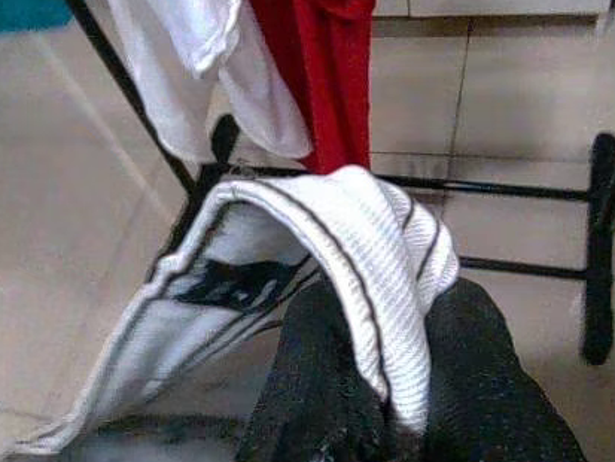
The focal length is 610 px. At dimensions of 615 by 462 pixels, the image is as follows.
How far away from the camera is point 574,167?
89.7cm

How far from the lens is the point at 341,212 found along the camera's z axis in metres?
0.072

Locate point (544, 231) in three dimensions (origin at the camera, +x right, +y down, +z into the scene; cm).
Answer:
(34.1, 0.1, 84.7)

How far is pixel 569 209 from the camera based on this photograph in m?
0.860

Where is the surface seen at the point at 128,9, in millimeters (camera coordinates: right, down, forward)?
(-168, -208, 590)

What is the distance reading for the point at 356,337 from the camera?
6.5cm

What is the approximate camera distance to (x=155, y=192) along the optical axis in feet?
3.320

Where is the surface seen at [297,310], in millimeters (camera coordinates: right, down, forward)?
(-1, 10, 74)

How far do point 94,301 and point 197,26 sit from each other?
559mm

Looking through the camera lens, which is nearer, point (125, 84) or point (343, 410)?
point (343, 410)

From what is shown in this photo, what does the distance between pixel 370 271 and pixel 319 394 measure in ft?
0.050

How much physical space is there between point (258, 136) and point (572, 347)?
1.556 ft

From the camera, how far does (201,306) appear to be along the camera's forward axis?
103mm

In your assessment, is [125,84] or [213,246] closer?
[213,246]

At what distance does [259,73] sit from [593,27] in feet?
2.424

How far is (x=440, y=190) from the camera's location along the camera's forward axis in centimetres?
91.9

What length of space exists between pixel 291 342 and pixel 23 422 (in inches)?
35.59

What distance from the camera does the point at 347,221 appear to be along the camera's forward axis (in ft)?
0.232

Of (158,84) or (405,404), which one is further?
(158,84)

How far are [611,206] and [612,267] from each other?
8.5 cm

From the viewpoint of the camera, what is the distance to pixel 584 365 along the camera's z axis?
0.730 metres

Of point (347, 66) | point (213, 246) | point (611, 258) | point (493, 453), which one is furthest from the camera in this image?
point (611, 258)

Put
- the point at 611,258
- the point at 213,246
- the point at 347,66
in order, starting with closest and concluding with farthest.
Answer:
1. the point at 213,246
2. the point at 347,66
3. the point at 611,258
